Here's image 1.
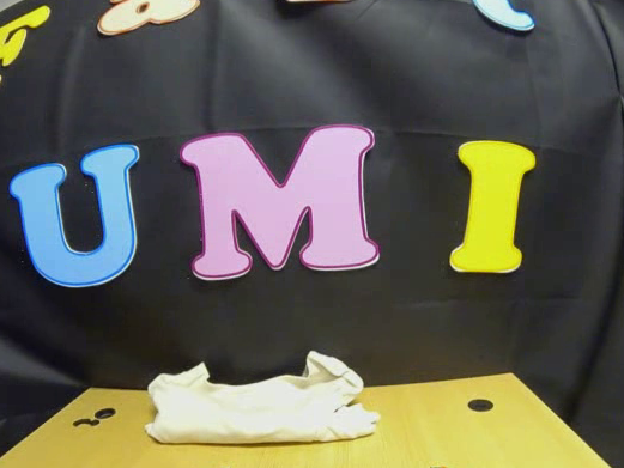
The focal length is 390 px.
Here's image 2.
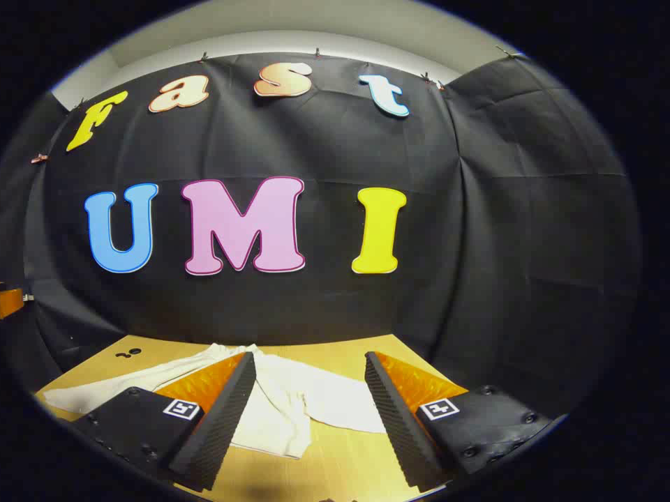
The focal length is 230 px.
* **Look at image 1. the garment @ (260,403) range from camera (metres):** 0.728
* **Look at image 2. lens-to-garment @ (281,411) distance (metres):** 0.358
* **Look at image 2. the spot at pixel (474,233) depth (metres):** 0.795
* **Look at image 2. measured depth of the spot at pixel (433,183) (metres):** 0.799
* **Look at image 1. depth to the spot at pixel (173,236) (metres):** 0.725
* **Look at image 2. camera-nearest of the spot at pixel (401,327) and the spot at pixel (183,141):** spot at pixel (183,141)
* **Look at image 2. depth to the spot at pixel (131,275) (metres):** 0.504
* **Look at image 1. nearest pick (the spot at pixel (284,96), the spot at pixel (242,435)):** spot at pixel (242,435)
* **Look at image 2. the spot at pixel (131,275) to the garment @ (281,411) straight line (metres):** 0.655
